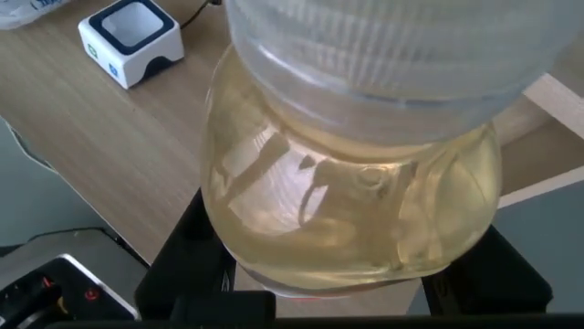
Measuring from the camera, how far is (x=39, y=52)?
1.419 feet

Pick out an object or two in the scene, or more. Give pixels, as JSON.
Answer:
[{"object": "drink bottle", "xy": [356, 183]}]

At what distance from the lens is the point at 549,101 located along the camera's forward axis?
267 mm

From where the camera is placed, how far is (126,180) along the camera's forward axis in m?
0.387

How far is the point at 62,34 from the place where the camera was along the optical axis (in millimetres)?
456

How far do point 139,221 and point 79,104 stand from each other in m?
0.193

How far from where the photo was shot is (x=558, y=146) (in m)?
0.358

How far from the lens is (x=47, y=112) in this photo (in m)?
0.398

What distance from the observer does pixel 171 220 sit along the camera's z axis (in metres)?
0.380

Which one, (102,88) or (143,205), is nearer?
(143,205)

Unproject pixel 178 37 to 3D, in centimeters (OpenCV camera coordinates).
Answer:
(-16.9, -18.6, 44.2)

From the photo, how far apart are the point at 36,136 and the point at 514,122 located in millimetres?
654

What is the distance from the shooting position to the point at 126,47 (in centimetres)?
40.4

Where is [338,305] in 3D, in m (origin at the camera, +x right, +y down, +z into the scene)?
(0.061, 0.185, 0.382)

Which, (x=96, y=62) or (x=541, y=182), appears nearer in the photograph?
(x=541, y=182)

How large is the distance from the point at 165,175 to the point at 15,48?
0.951 feet

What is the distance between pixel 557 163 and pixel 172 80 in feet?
1.735
